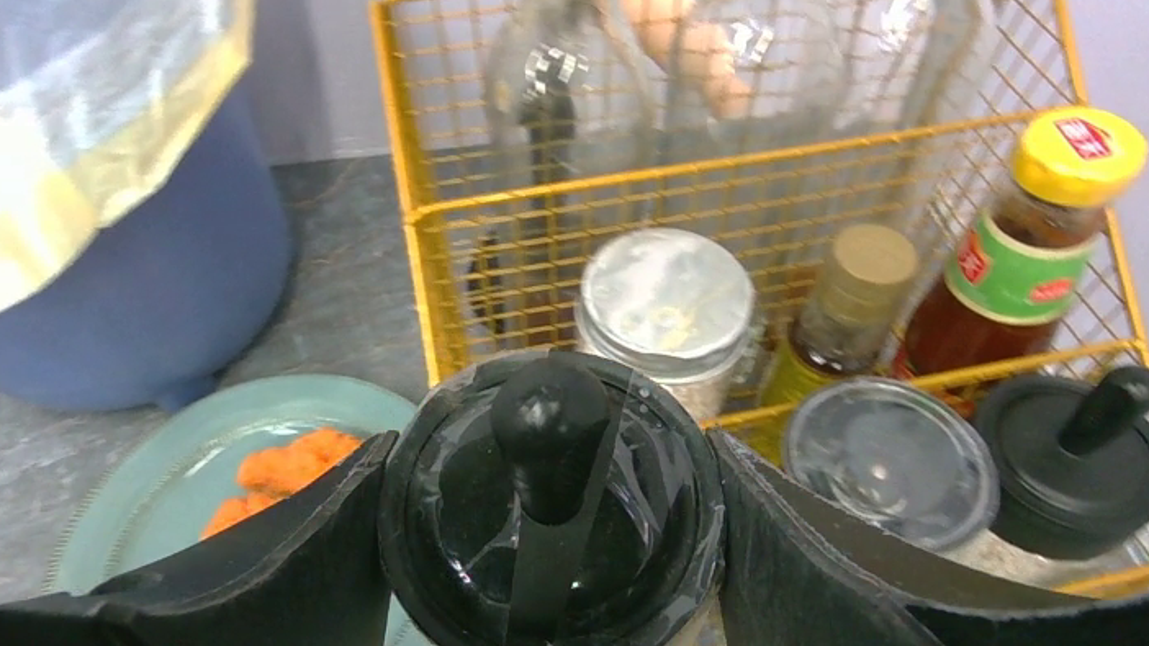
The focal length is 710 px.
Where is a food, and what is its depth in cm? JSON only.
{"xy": [277, 471], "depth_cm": 36.7}
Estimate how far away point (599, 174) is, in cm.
24.8
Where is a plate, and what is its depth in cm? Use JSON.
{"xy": [143, 515], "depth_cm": 38.0}
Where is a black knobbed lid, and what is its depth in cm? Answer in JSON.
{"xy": [552, 519], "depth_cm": 10.6}
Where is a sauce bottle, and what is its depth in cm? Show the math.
Position in the image: (991, 311)
Edge pixels: (973, 225), (1075, 286)
Size in the image = √((1075 − 973)² + (286 − 225)²) = 119 px
Real size ≈ 3.9 cm
Depth = focal length × real size / size in the image = 710 × 3.9 / 119 = 23.3 cm
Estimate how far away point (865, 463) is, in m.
0.213
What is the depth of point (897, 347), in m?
0.292
